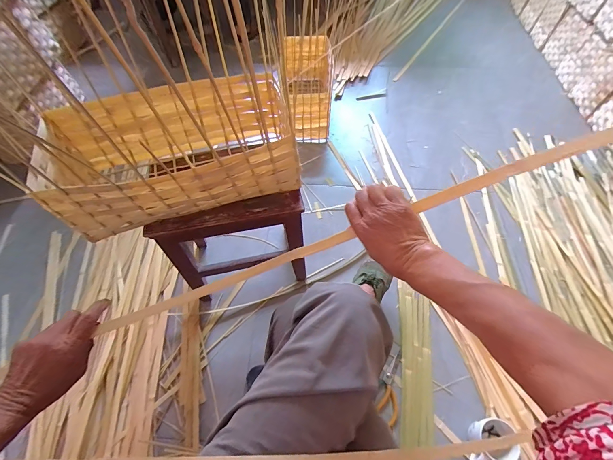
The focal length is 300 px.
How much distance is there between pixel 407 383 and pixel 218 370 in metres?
0.50

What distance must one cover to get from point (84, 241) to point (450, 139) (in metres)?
1.41

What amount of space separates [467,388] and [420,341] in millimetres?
147

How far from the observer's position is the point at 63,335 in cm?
41.0

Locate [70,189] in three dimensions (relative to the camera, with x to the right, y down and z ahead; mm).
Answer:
(-381, -66, 492)

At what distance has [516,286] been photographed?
92.3 centimetres

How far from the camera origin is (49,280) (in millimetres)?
1012

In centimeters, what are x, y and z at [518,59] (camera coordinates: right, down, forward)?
(107.9, -86.5, 154.6)

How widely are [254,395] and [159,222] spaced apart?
40.9 centimetres

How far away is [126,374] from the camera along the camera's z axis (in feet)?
2.67

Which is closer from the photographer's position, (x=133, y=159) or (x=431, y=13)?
(x=133, y=159)

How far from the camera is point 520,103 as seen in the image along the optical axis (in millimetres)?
1289

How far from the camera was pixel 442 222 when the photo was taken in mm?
1043

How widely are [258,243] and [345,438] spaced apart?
73.2cm

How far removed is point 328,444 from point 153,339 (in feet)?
2.29

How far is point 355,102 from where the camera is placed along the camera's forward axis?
1392mm

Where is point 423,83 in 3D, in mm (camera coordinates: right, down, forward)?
(559, -700, 1457)

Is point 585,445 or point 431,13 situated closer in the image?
point 585,445

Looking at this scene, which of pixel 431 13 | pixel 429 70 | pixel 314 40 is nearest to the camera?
pixel 314 40

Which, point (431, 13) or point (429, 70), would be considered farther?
point (431, 13)

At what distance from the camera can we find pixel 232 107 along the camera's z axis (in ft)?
2.14

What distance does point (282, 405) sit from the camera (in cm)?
33.1

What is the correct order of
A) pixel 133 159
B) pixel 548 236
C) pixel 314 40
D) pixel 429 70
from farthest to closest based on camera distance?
pixel 429 70
pixel 314 40
pixel 548 236
pixel 133 159
